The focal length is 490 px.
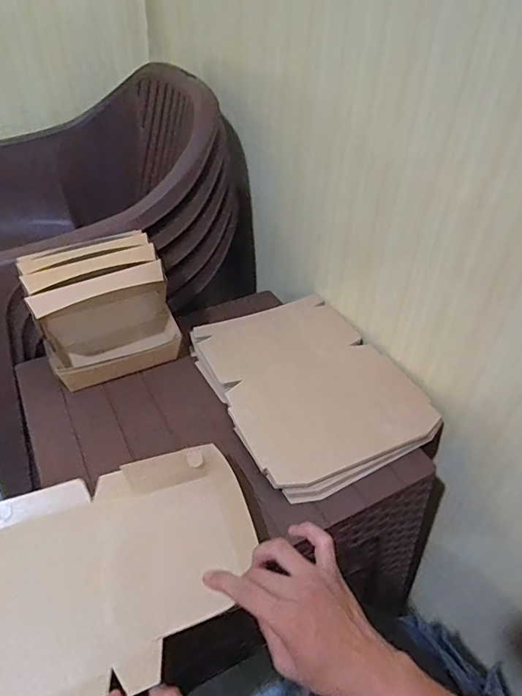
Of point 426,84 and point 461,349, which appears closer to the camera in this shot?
point 426,84

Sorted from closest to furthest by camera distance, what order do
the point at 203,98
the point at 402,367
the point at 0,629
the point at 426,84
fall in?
the point at 0,629 < the point at 426,84 < the point at 402,367 < the point at 203,98

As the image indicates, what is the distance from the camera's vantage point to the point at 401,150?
59.7 centimetres

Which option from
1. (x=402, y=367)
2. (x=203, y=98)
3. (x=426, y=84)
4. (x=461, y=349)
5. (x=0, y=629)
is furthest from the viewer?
(x=203, y=98)

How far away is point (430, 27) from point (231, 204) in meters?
0.451

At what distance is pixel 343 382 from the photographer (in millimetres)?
703

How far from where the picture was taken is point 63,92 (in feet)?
3.843

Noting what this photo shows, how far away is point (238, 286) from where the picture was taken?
1007mm

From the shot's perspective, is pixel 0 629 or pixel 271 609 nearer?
pixel 271 609

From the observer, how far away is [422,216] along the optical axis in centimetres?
60.2

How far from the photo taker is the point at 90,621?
48.5cm

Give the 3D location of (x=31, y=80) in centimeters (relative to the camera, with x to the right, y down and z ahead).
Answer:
(-53.1, -62.1, 113.6)

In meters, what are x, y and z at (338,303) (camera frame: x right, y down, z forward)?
(0.128, -0.074, 0.810)

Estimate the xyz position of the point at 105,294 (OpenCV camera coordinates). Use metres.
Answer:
(-0.215, -0.074, 0.679)

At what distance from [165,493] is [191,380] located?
0.643 feet

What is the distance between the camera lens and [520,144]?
0.461 meters

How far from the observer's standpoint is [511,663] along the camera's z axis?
71.4cm

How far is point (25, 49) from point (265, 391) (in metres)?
1.001

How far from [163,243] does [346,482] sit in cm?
47.1

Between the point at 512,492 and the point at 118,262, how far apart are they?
60.9 cm

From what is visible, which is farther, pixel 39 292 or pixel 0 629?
pixel 39 292

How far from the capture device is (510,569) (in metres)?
0.659

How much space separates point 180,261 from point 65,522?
45.9 cm
